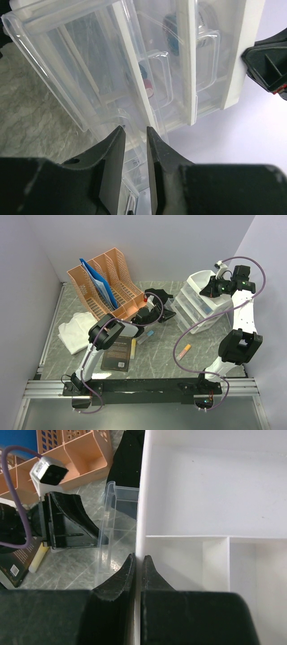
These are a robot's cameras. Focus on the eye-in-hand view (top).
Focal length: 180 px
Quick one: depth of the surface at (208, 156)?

619 mm

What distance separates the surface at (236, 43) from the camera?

213 mm

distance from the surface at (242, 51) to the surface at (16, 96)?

270 mm

